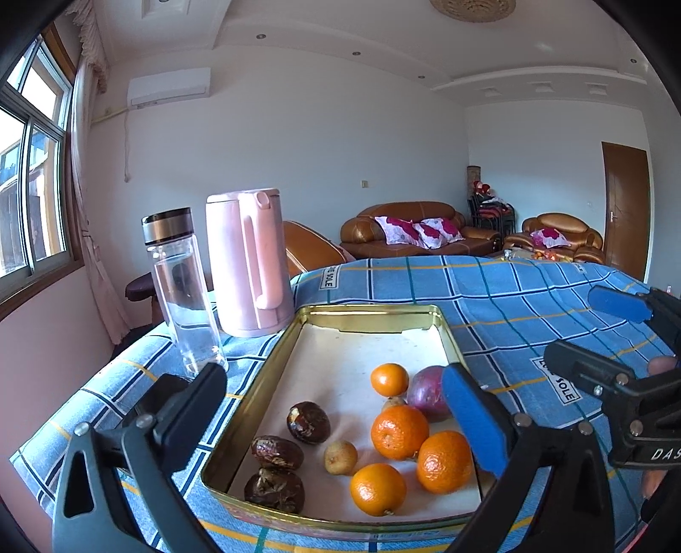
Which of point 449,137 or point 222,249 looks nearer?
point 222,249

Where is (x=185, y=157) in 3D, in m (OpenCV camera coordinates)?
(-1.311, -1.184, 1.821)

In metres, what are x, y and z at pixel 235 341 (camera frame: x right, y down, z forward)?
(-0.156, 0.081, 0.390)

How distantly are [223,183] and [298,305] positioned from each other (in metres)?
2.110

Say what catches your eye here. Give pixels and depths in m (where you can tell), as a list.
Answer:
- gold metal tray [365,313]: 0.362 m
- clear water bottle [182,289]
- pink kettle [248,263]: 0.358 m
- purple round fruit [426,393]: 0.194 m

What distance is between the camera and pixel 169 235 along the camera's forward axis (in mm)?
237

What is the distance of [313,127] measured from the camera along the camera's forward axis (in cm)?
235.8

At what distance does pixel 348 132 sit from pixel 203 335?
9.752ft

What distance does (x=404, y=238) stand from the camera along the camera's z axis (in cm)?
245.3

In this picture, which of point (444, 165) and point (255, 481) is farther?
point (444, 165)

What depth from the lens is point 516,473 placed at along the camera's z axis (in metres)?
0.042

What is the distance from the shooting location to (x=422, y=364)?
292 mm

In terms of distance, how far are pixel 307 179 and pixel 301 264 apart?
1608mm

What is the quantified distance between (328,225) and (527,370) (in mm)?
2672

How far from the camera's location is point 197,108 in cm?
170.5

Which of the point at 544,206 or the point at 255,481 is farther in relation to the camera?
the point at 544,206

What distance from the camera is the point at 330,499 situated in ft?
0.474

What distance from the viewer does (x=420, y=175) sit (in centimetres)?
326.9
